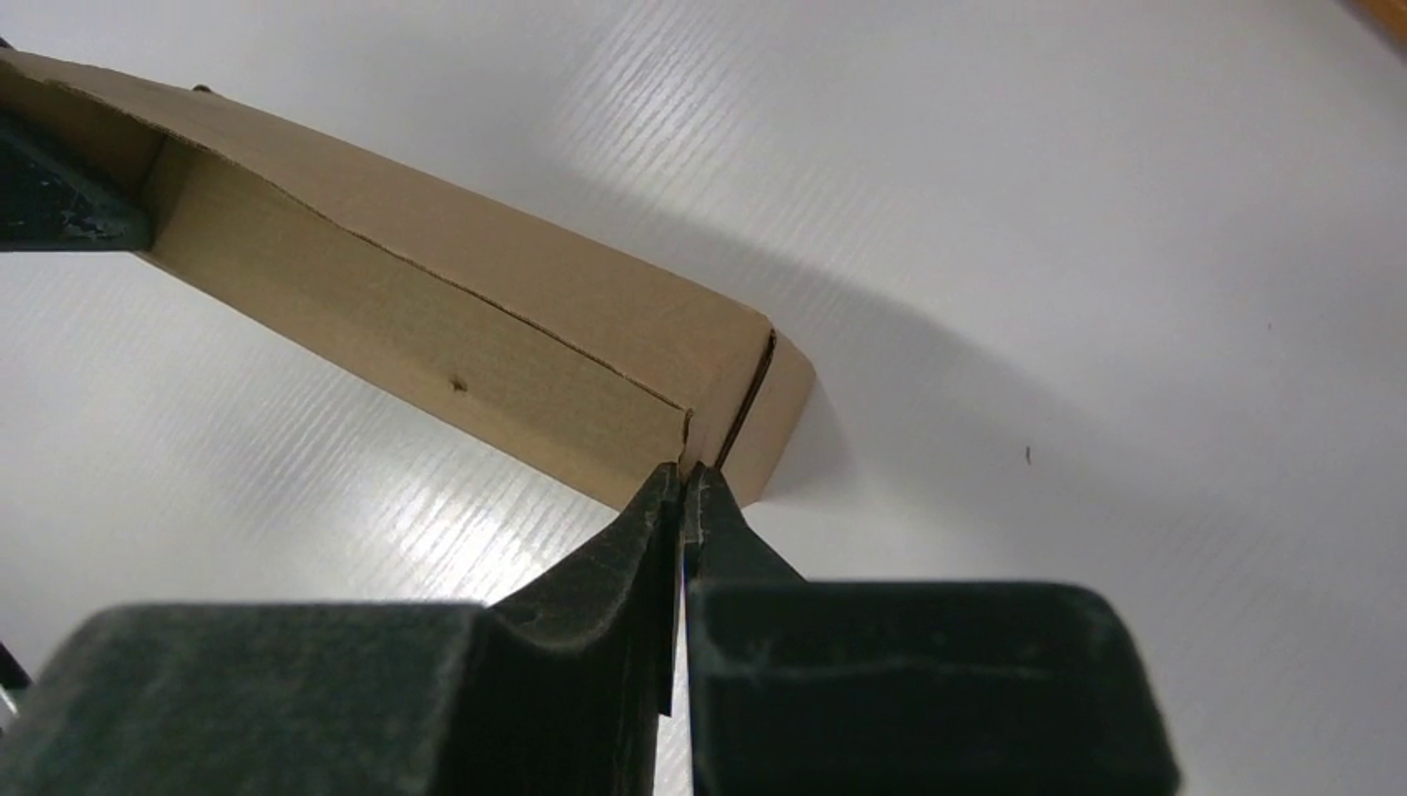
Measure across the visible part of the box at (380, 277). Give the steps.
Real span ≈ 5.7 cm
Endpoints: (342, 365), (425, 175)
Span in the image = √((425 − 342)² + (365 − 175)²) = 207 px
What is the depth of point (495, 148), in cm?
28.3
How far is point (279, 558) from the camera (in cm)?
27.7
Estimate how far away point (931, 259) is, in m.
0.246
